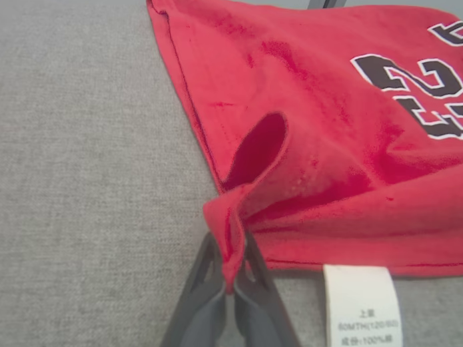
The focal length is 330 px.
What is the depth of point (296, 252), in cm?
11.5
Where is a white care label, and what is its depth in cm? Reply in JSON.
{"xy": [364, 312], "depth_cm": 10.9}
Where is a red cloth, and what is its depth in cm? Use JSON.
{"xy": [414, 157], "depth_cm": 15.1}
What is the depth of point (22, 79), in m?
0.162
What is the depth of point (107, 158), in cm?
13.8
